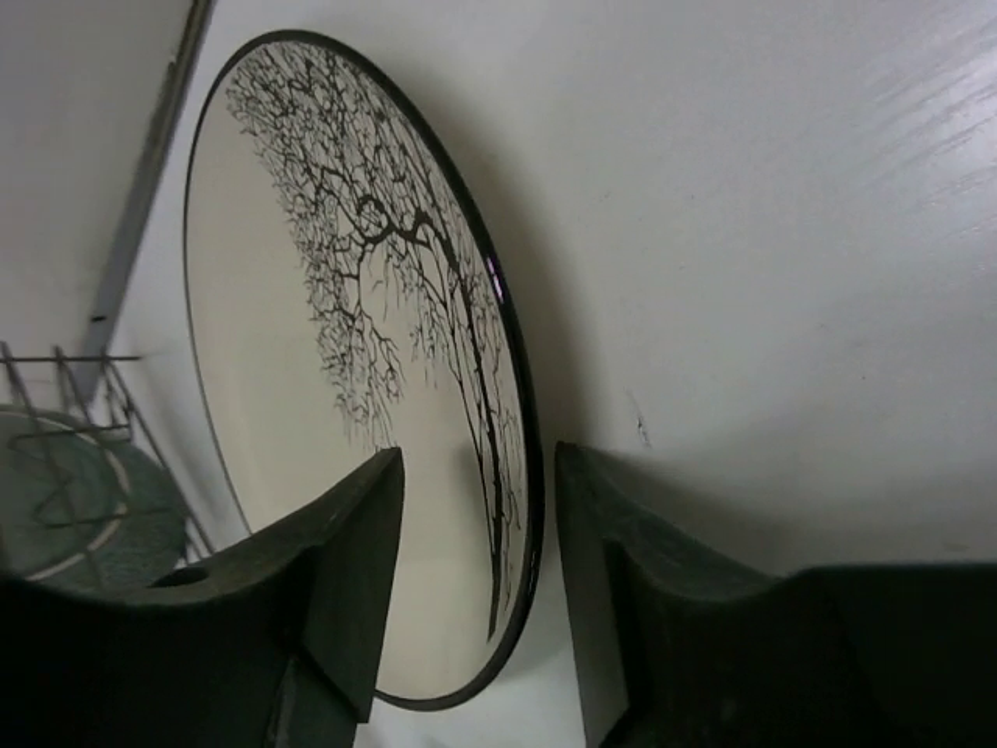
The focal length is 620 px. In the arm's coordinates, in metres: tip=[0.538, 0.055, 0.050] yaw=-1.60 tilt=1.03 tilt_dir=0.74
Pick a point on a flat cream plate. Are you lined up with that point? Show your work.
Flat cream plate: pixel (345, 390)
Where the gripper would land if lowered vertically: (487, 455)
Gap right in the image: about -0.075 m
Gap up in the image: about 0.004 m
Image right, in the arm's axes = (cos(yaw), sin(yaw)) = (cos(-1.60), sin(-1.60)) = (-0.029, -1.000)
Image up, in the arm's axes = (-sin(yaw), cos(yaw)) = (1.000, -0.029)
Move = gap right * image right + gap up * image up = -0.075 * (-0.029, -1.000) + 0.004 * (1.000, -0.029) = (0.006, 0.075) m
Target = tip + move = (0.538, 0.055) + (0.006, 0.075) = (0.544, 0.130) m
Distance to move = sqrt(0.006^2 + 0.075^2) = 0.075 m
Lined up (within 0.02 m)? 0.075 >= 0.02, so no
